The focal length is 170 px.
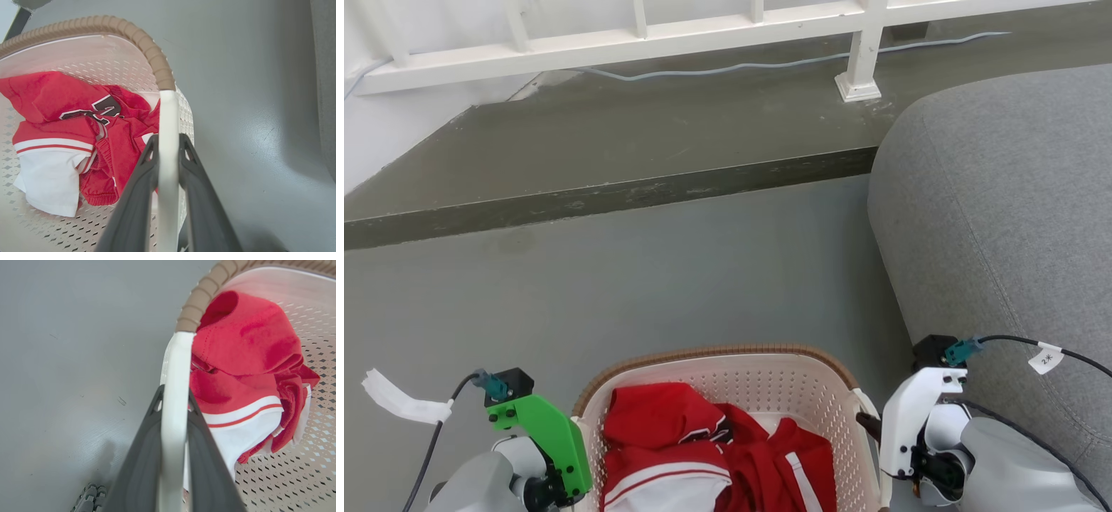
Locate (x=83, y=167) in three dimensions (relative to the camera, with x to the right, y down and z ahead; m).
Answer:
(-0.114, 0.057, 0.227)

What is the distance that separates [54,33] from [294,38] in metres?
0.412

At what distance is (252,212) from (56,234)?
0.357 metres

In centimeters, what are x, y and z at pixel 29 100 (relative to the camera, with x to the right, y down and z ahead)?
(-17.0, -3.2, 20.1)

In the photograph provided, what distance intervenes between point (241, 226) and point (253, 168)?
129mm

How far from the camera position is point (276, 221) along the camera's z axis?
34.5cm

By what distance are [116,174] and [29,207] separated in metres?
0.157

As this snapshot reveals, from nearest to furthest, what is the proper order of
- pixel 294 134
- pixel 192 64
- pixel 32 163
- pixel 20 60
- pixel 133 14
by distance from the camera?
pixel 20 60, pixel 32 163, pixel 294 134, pixel 192 64, pixel 133 14

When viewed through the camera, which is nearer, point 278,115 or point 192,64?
point 278,115

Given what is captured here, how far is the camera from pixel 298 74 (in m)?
0.330

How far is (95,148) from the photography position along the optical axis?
0.222 m

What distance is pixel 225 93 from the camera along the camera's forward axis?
380 mm

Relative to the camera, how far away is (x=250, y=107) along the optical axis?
1.182ft

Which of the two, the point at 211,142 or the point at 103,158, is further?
the point at 211,142

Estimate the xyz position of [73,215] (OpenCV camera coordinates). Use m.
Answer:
(-0.135, 0.128, 0.237)

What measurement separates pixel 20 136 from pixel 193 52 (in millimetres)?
375

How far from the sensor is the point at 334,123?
195 millimetres

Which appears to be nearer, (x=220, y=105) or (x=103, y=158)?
(x=103, y=158)

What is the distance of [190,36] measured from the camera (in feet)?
1.375

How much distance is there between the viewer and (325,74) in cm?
21.9

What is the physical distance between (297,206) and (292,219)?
30 millimetres

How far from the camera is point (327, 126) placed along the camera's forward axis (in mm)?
213

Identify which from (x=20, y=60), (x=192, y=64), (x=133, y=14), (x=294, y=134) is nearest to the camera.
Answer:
(x=20, y=60)
